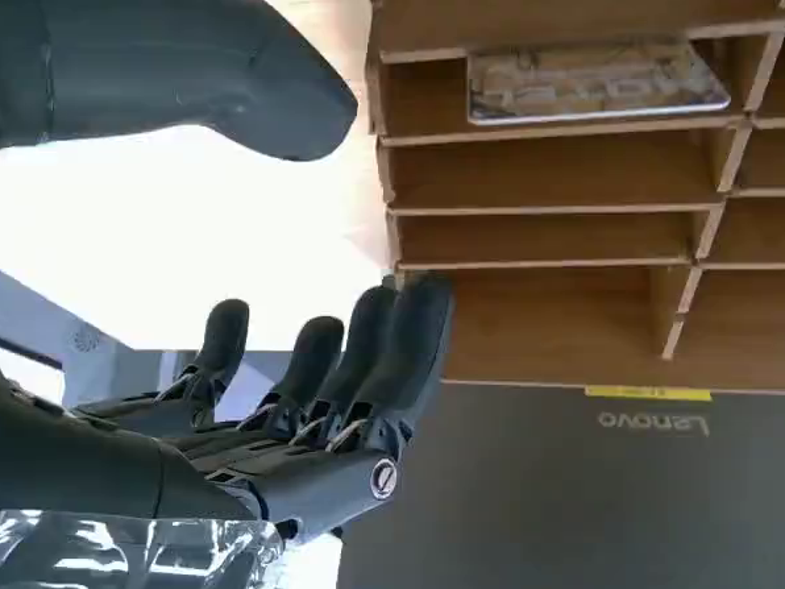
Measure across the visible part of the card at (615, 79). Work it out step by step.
Physical size: about 5.5 cm
Opposite edges: (468, 90), (715, 72)
Size in pixels = sqrt((715 - 468)^2 + (90 - 72)^2) = 248 px
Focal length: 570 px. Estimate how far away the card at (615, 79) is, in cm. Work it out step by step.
Distance from the camera = focal length * physical size / size in pixels = 570 * 5.5 / 248 = 12.6 cm
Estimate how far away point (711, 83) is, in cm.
12.5
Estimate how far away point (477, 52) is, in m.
0.153
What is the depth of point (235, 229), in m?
0.421
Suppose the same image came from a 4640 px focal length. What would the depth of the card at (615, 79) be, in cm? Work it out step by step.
Distance from the camera = focal length * physical size / size in pixels = 4640 * 5.5 / 248 = 102.9 cm
